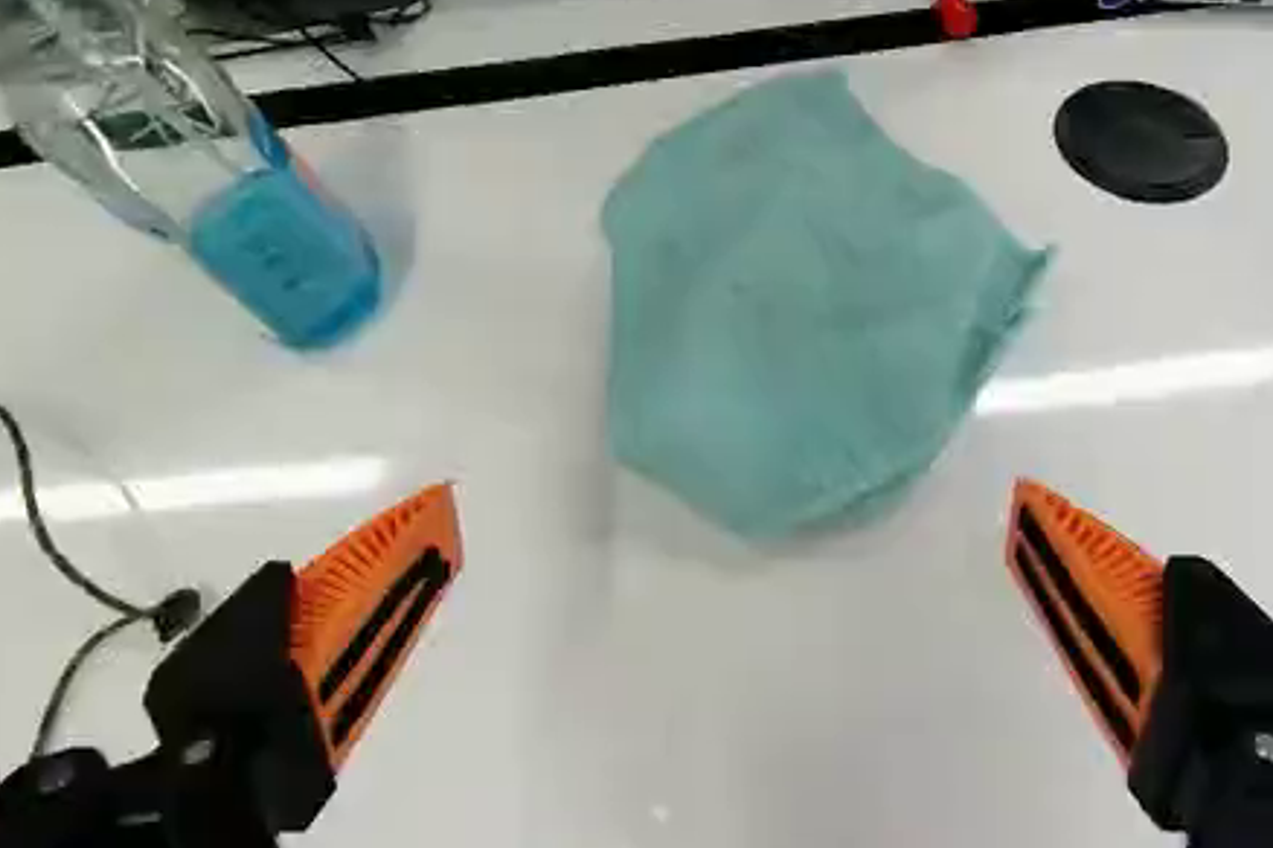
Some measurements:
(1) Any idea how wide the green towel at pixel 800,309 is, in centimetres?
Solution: 20.9
